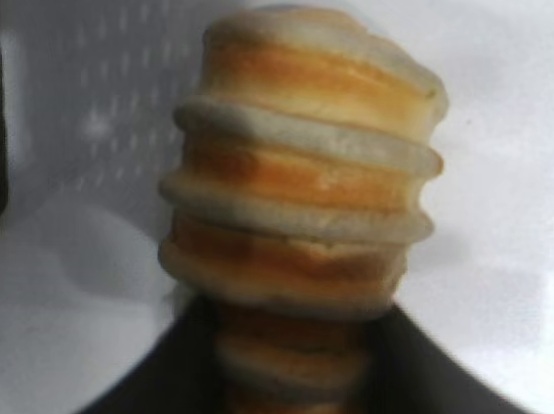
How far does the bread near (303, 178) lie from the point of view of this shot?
0.097 m
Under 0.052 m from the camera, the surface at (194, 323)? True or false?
False
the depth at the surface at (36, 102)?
0.164 m
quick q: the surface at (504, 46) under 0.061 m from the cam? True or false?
False
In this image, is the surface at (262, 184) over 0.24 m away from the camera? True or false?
False
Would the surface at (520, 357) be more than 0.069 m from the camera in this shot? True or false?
True
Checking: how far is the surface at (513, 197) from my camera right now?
0.148 m
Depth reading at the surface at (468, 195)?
0.150 m
